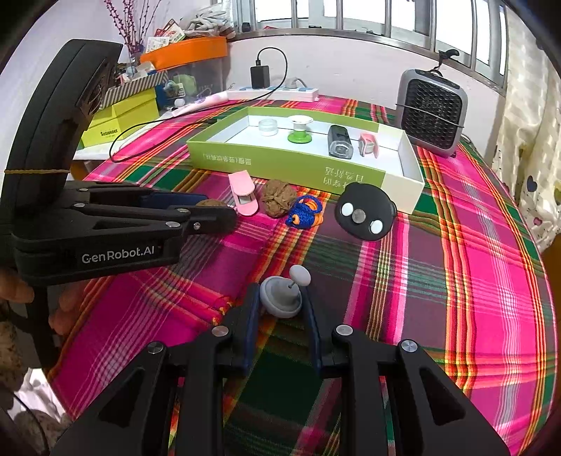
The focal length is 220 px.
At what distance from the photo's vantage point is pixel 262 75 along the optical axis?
0.440 meters

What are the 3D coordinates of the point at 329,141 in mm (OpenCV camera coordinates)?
(65, -121, 254)

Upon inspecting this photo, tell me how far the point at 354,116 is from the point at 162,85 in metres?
0.593

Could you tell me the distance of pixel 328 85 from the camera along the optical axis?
523 mm

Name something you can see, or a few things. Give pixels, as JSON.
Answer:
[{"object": "orange bin", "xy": [189, 51]}]

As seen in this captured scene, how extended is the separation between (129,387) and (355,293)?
12.8cm

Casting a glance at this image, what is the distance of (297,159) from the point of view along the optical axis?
0.177 metres

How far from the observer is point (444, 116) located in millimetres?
216

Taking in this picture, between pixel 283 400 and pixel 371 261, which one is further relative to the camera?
pixel 371 261

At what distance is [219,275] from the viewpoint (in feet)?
0.455

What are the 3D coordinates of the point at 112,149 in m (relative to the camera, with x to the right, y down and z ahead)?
(-0.370, -0.191, 0.347)

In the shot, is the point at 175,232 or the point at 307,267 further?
the point at 307,267

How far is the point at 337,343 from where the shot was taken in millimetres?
72

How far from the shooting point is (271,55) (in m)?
0.505

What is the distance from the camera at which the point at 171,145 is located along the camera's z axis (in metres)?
0.296

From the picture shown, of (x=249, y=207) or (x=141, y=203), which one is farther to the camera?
(x=249, y=207)

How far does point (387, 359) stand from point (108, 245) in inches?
4.38

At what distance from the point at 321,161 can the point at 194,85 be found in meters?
0.577
